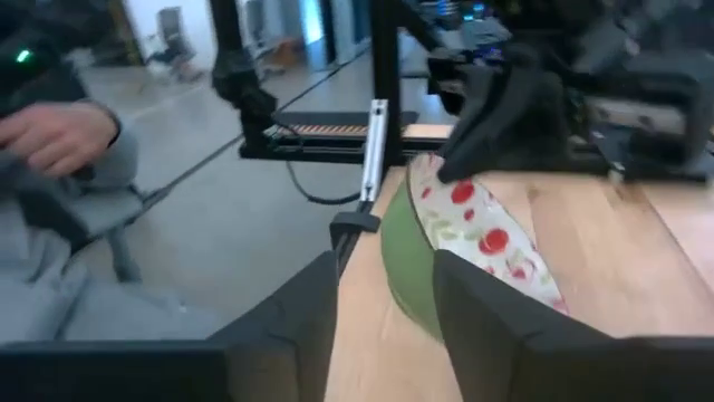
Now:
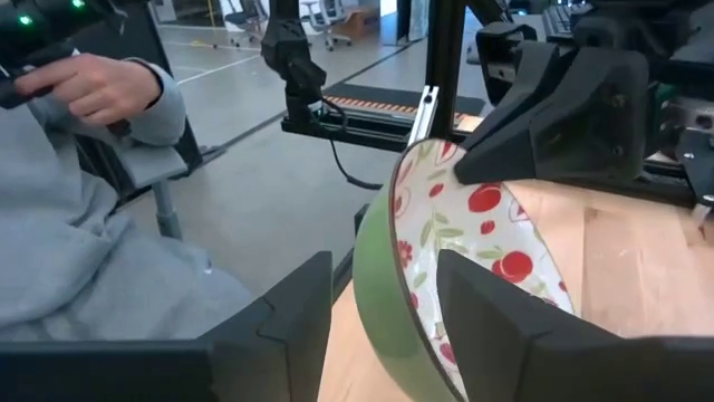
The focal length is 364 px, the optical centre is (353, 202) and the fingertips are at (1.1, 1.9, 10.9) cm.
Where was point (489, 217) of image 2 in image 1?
[468, 206]
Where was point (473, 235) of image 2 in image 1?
[460, 222]
